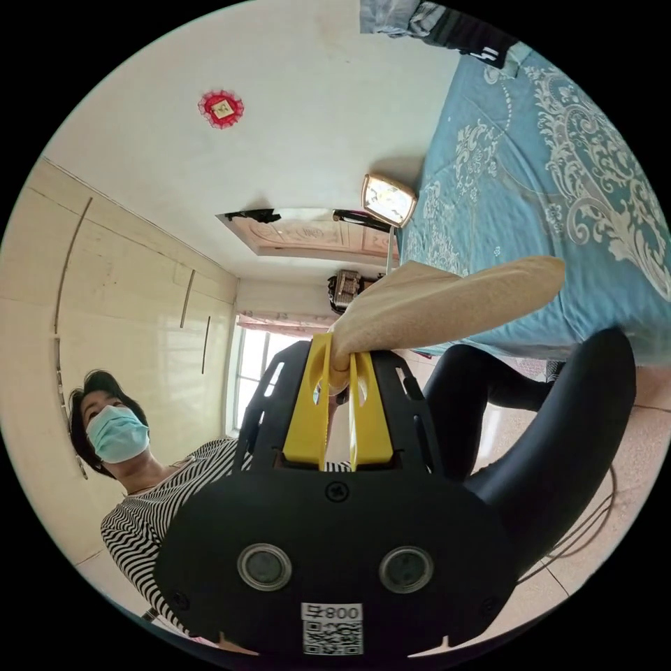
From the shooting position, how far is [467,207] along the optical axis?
0.49 meters

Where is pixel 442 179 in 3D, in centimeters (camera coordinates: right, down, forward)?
(48.0, -74.7, 64.4)

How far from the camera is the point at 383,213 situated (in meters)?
1.39

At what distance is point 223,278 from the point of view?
3.59 m

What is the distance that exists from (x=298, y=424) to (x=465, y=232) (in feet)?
2.43

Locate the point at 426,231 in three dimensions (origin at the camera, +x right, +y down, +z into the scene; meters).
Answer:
(0.482, -0.609, 0.927)

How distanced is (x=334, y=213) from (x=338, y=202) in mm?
199

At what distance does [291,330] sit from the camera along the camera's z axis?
13.221 feet

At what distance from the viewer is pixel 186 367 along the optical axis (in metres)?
3.00

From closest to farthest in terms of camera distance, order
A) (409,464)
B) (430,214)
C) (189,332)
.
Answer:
(409,464) < (430,214) < (189,332)

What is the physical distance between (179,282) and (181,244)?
621 millimetres

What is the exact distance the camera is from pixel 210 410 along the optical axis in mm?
3735

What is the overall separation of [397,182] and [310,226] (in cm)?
130.9

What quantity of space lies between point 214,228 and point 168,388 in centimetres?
267.0

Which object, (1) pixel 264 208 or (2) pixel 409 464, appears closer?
(2) pixel 409 464

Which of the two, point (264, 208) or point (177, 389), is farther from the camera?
point (177, 389)

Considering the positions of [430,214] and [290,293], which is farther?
[290,293]

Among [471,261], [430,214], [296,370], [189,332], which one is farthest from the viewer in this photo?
[189,332]

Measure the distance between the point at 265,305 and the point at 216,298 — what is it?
42.65 inches

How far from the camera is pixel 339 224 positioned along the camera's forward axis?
6.461 feet

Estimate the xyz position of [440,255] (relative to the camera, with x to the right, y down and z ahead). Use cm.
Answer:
(43.9, -36.9, 73.5)

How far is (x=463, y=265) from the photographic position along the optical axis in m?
0.54

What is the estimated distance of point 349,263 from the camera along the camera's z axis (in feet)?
9.19
